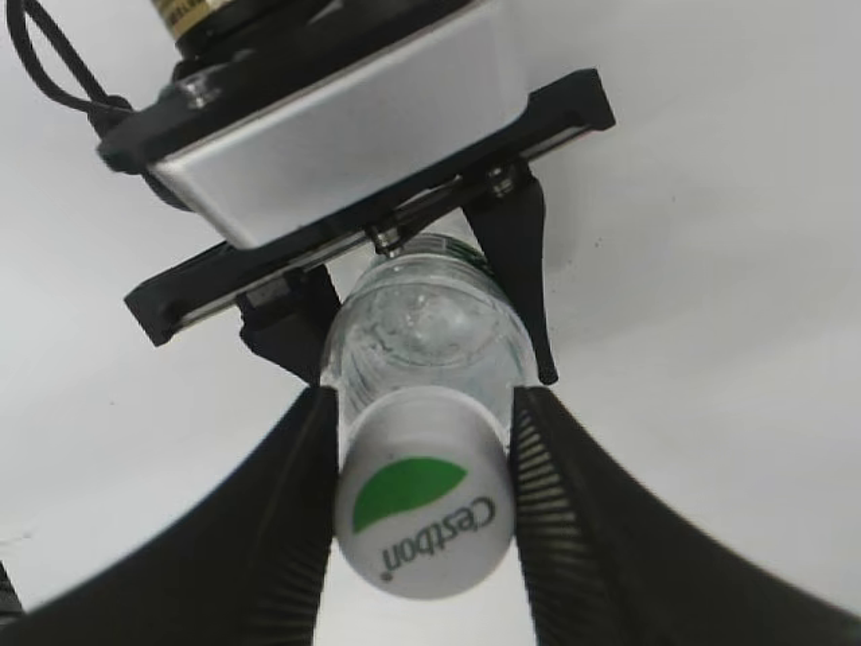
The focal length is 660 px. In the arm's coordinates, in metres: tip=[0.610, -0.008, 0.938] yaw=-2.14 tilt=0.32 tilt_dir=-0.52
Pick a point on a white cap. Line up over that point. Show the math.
White cap: pixel (420, 517)
Going straight down, the gripper lands at: (427, 438)
Offset right in the picture ≈ -0.001 m
Offset up in the picture ≈ -0.003 m
Picture right, in the arm's axes = (cos(yaw), sin(yaw)) = (cos(-2.14), sin(-2.14)) = (-0.539, -0.842)
Picture up, in the arm's axes = (-sin(yaw), cos(yaw)) = (0.842, -0.539)
Move = offset right × picture right + offset up × picture up = -0.001 × (-0.539, -0.842) + (-0.003) × (0.842, -0.539) = (-0.002, 0.002) m
Goal = tip + move = (0.610, -0.008) + (-0.002, 0.002) = (0.608, -0.006) m
Distance to move = √((-0.002)² + 0.002²) = 0.003 m
Lined up already (within 0.02 m)? 0.003 < 0.02, so yes
